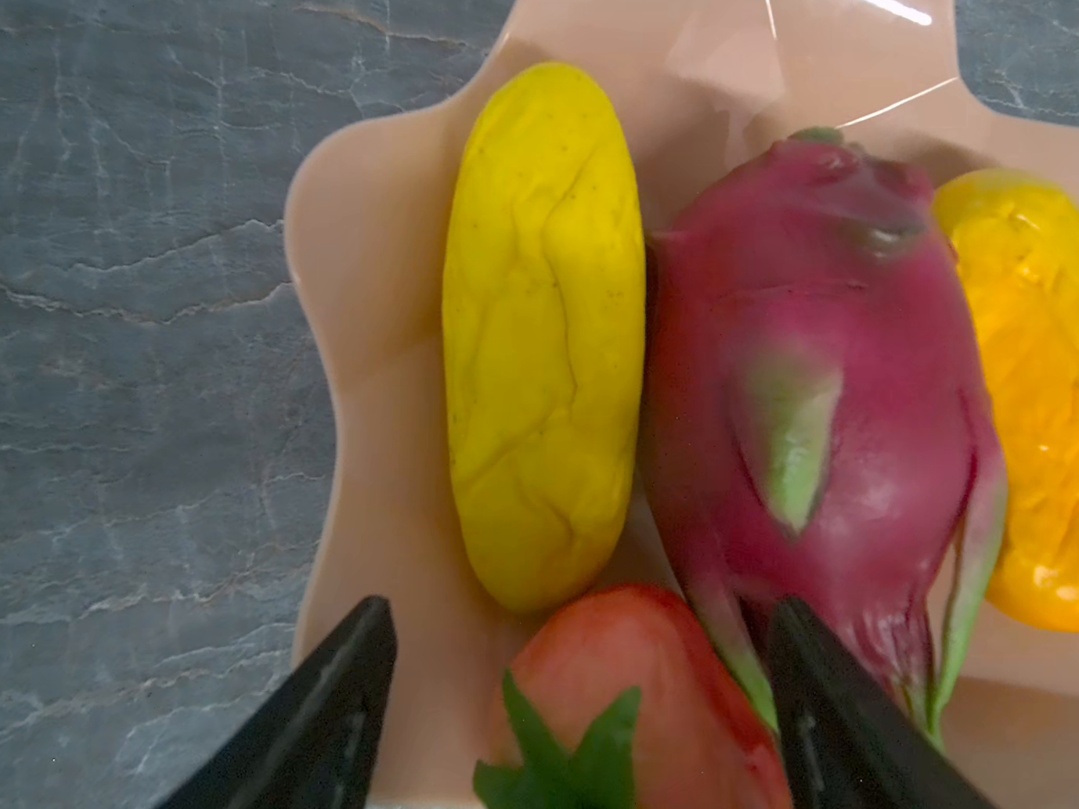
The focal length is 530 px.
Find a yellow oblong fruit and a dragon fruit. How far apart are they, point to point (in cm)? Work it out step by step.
Yellow oblong fruit: pixel (544, 266), depth ~ 11.1 cm
Dragon fruit: pixel (820, 449), depth ~ 10.1 cm
Difference across the image ~ 6.4 cm
Depth difference = 11.1 - 10.1 = 1.0 cm
Straight-line distance = sqrt(difference across the image**2 + depth difference**2) = sqrt(6.4**2 + 1.0**2) = 6.5 cm
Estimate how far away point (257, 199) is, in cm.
17.2
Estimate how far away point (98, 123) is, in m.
0.166
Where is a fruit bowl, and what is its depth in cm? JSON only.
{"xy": [727, 64], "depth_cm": 17.1}
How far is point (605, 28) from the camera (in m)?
0.151
